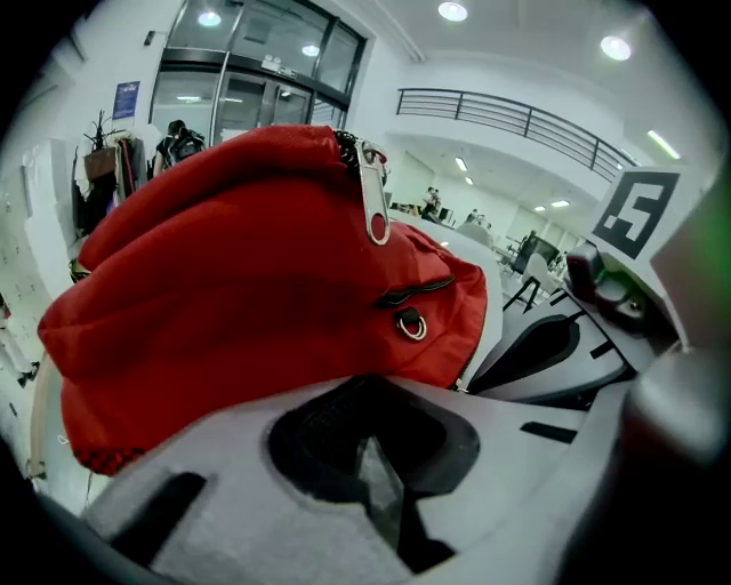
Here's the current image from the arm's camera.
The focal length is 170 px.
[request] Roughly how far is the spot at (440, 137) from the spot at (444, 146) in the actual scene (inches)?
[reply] ~24.2 inches.
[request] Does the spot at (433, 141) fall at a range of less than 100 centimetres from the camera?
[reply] No.
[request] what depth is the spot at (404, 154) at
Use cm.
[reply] ~427.9 centimetres.
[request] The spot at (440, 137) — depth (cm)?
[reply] ~279.1 centimetres.
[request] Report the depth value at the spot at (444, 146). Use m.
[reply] ~3.253 metres.
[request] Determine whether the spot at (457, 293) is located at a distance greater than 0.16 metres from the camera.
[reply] Yes.
